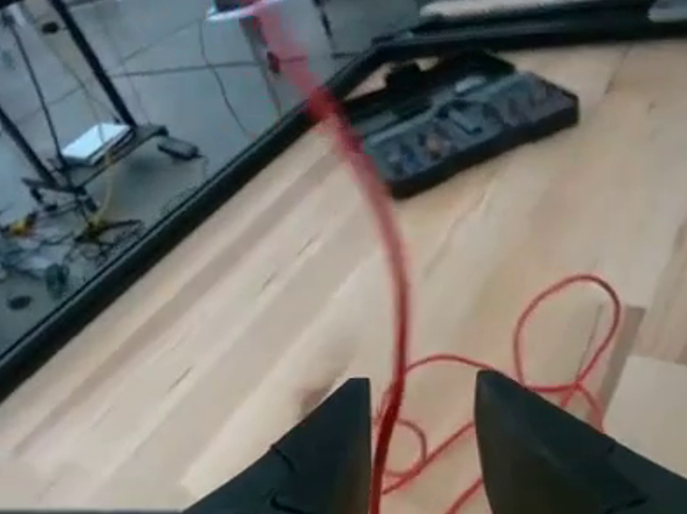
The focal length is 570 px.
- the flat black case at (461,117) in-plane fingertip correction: right by 6.1 cm, up by 4.4 cm
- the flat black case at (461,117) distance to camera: 44.3 cm
